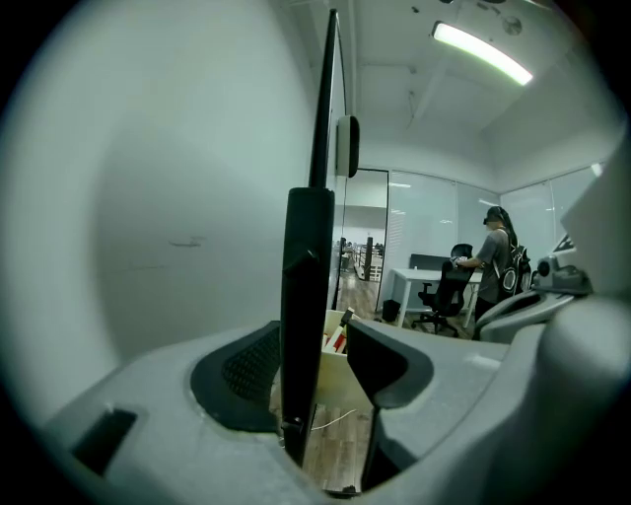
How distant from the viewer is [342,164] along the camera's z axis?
0.240 metres

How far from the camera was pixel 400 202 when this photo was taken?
6.946 ft

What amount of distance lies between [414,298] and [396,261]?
25.64 inches

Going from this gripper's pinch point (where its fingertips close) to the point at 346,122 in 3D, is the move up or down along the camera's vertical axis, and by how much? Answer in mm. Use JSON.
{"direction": "up", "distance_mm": 274}

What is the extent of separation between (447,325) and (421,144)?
9.767 feet

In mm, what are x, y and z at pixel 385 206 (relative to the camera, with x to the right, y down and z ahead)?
(1184, -758, 2401)

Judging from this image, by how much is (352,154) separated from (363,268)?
3.017 m

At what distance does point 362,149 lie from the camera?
7.051 ft

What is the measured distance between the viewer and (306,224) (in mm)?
122

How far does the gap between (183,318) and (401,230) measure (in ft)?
8.462

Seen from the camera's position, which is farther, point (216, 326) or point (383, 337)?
point (216, 326)

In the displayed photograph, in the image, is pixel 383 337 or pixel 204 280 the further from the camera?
pixel 204 280

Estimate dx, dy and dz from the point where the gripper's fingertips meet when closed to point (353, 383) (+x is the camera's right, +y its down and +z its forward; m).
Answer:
(0.040, 0.123, 0.045)

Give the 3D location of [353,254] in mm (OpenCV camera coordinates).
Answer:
(772, 102, 3083)

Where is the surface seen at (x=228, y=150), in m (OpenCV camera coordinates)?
(-0.376, -0.424, 0.507)

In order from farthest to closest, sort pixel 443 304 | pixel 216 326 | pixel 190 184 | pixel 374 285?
1. pixel 374 285
2. pixel 443 304
3. pixel 216 326
4. pixel 190 184

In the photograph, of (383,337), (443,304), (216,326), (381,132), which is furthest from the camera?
(381,132)

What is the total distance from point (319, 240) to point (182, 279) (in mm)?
559

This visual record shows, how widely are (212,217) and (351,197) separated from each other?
2.369 metres

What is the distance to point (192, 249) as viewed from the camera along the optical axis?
0.443 metres

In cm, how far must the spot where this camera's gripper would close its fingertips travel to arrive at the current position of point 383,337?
4.7

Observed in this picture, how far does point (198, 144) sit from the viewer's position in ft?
1.205

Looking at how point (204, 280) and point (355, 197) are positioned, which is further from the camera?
point (355, 197)

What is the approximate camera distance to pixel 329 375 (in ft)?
0.518

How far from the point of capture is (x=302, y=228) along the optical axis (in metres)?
0.123

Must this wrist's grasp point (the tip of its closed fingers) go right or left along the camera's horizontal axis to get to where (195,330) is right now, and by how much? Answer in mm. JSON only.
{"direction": "left", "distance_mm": 493}

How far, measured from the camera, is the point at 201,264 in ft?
1.596
